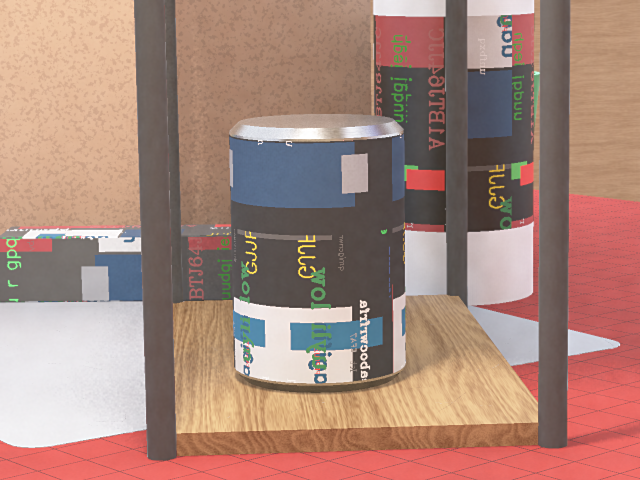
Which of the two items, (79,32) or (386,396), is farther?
(79,32)

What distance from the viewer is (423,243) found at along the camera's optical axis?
988 millimetres

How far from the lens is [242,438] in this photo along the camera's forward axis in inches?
27.63

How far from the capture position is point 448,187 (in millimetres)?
962

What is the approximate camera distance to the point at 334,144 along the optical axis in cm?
74.1

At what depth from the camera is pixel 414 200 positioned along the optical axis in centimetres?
98.7

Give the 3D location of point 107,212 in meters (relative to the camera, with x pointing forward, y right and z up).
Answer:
(1.066, -0.124, 0.016)

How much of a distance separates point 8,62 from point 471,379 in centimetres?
39.4

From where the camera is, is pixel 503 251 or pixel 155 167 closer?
pixel 155 167

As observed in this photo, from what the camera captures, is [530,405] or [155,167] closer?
[155,167]

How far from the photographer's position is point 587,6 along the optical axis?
398.5cm

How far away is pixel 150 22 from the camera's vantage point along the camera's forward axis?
0.67 metres

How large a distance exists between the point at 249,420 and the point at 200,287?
299 millimetres

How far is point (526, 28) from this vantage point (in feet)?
3.23

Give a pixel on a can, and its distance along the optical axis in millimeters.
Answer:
(318, 251), 747 millimeters

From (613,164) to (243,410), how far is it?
11.143ft

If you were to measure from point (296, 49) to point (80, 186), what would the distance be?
0.15 m

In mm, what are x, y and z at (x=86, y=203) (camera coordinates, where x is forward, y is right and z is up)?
(1064, -135, 21)
